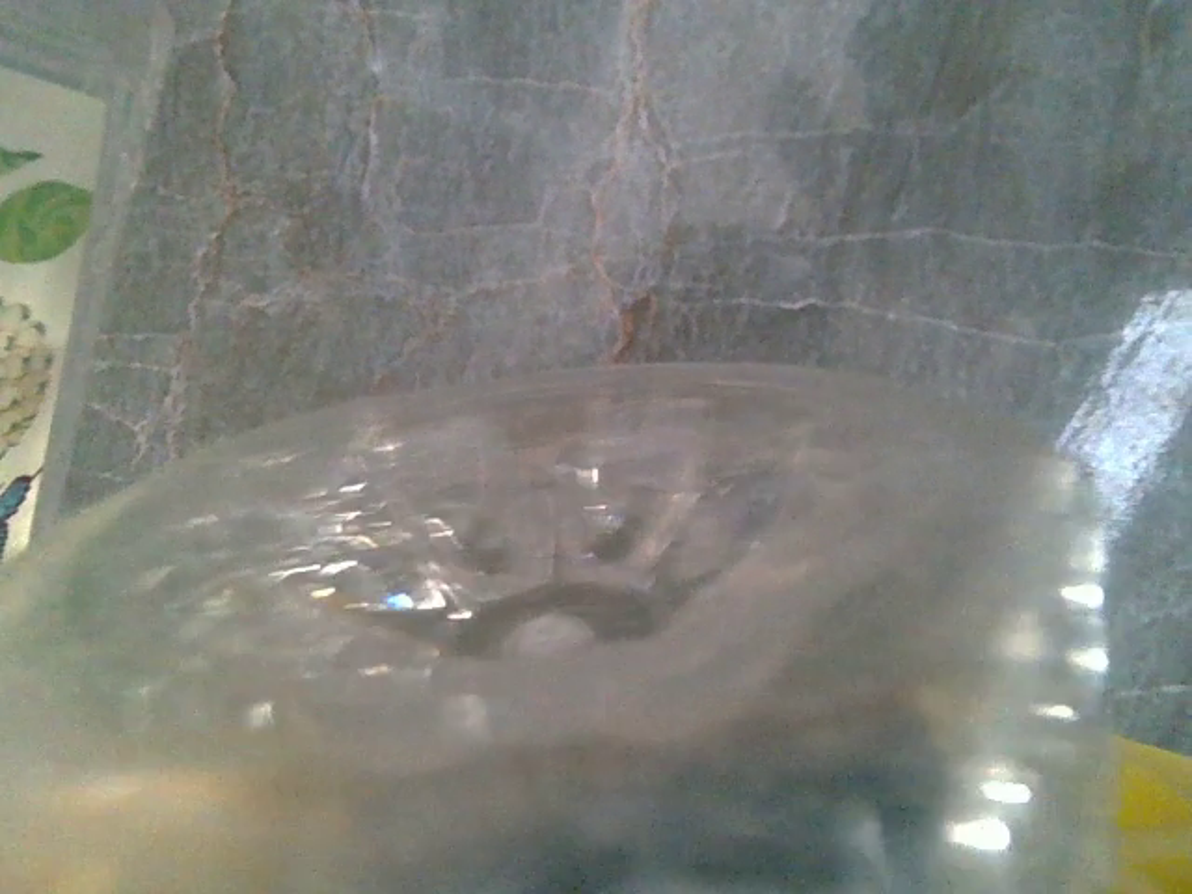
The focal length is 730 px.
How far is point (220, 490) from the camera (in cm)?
9.8
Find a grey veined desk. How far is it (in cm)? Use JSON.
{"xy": [615, 185], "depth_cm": 8.6}
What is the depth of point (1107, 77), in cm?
7.6
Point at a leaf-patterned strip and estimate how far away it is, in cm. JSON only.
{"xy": [38, 222], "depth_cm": 9.8}
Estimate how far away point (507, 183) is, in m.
0.088
